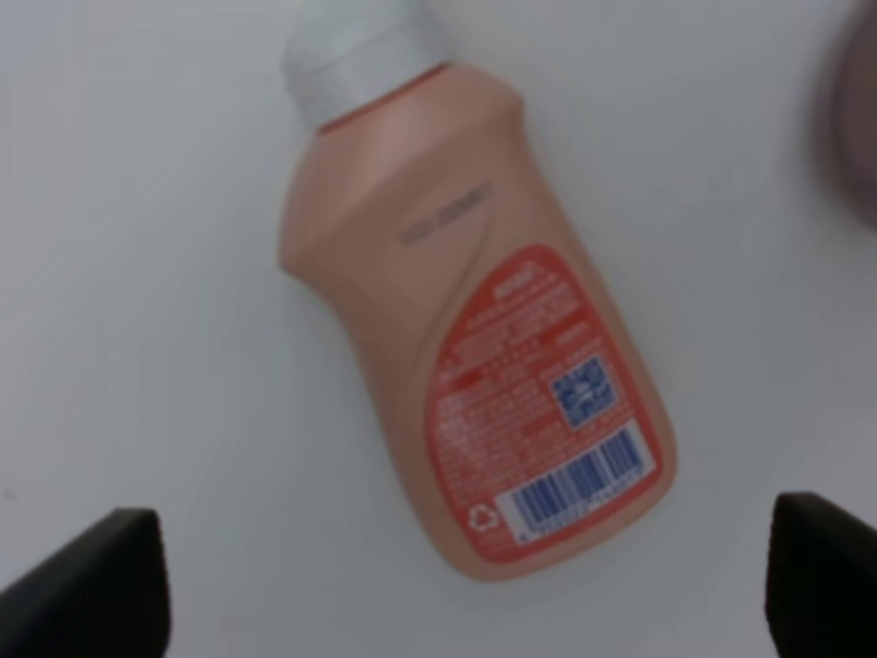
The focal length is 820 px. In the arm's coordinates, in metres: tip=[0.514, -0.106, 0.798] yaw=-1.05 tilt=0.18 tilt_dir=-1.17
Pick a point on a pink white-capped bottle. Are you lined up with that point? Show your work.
Pink white-capped bottle: pixel (478, 369)
Going straight down, the gripper lands at: (426, 424)
Gap right in the image ≈ 0.010 m
Gap up in the image ≈ 0.011 m
Image right, in the arm's axes = (cos(yaw), sin(yaw)) = (cos(-1.05), sin(-1.05)) = (0.498, -0.867)
Image up, in the arm's axes = (-sin(yaw), cos(yaw)) = (0.867, 0.498)
Move = gap right * image right + gap up * image up = 0.010 * (0.498, -0.867) + 0.011 * (0.867, 0.498) = (0.015, -0.003) m
Target = tip + move = (0.514, -0.106) + (0.015, -0.003) = (0.529, -0.109) m
Distance to move = sqrt(0.015^2 + (-0.003)^2) = 0.015 m
Lined up (within 0.02 m)? 0.015 < 0.02, so yes
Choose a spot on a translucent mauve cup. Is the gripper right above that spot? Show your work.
Translucent mauve cup: pixel (855, 125)
Going straight down, the gripper lands at: (426, 424)
Gap right in the image ≈ 0.098 m
Gap up in the image ≈ 0.046 m
Image right, in the arm's axes = (cos(yaw), sin(yaw)) = (cos(-1.05), sin(-1.05)) = (0.498, -0.867)
Image up, in the arm's axes = (-sin(yaw), cos(yaw)) = (0.867, 0.498)
Move = gap right * image right + gap up * image up = 0.098 * (0.498, -0.867) + 0.046 * (0.867, 0.498) = (0.089, -0.062) m
Target = tip + move = (0.514, -0.106) + (0.089, -0.062) = (0.603, -0.168) m
Distance to move = sqrt(0.089^2 + (-0.062)^2) = 0.108 m
Lined up (within 0.02 m)? 0.108 >= 0.02, so no
